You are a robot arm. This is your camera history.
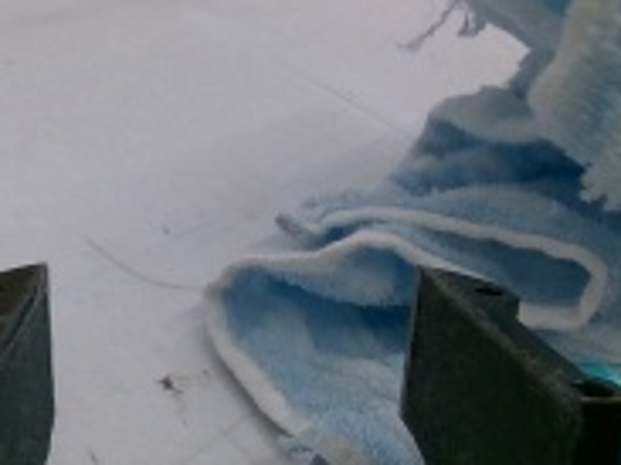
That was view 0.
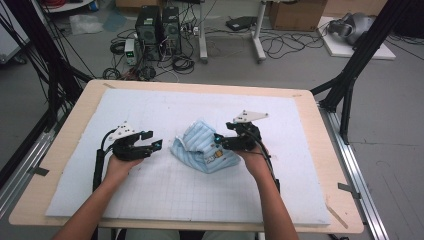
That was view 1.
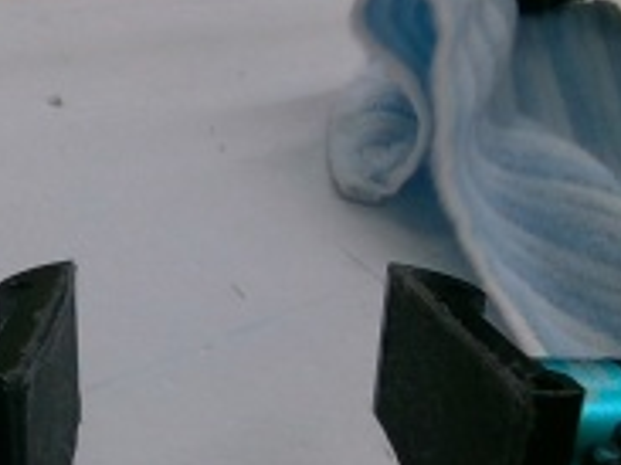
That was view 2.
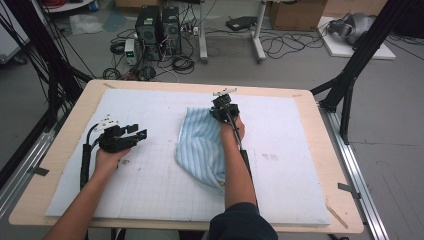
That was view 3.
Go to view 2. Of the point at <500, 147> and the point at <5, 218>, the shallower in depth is the point at <5, 218>.
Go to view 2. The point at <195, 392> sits 165 millimeters from the camera.
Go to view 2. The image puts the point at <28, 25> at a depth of 286 millimeters.
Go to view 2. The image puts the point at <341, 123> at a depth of 282 millimeters.
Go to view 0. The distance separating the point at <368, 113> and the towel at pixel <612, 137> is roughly 141 millimeters.
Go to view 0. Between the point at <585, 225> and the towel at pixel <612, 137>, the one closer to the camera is the towel at pixel <612, 137>.
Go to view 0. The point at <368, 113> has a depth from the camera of 307 millimeters.
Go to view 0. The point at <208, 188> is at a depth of 236 millimeters.
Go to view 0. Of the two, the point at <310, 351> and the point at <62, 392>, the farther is the point at <310, 351>.
